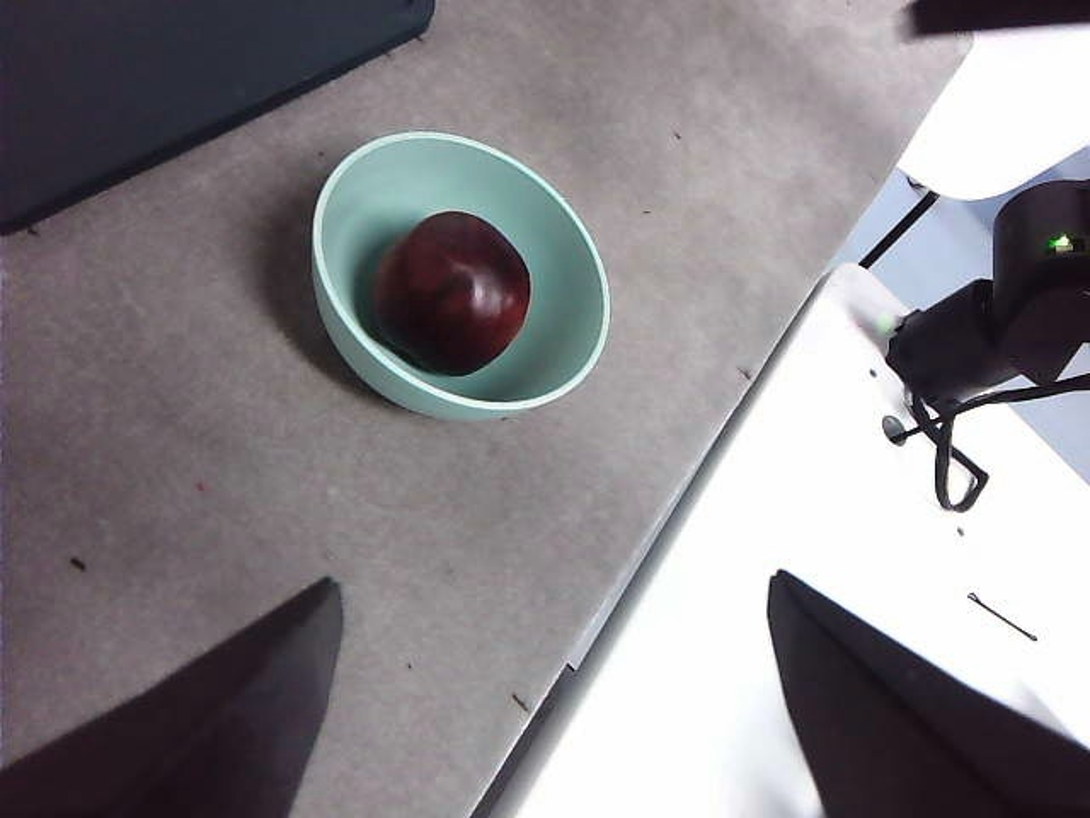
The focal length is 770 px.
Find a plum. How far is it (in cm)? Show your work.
Pixel: (453, 288)
Edges: (400, 239), (506, 345)
Apparent size = √((506 - 400)² + (345 - 239)²) = 150 px
Real size ≈ 5.7 cm
Distance = focal length × real size / apparent size = 770 × 5.7 / 150 = 29.3 cm
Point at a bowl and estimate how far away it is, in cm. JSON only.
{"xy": [367, 205], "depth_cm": 31.4}
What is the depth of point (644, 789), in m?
0.307
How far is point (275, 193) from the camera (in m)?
0.329
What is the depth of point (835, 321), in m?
0.484
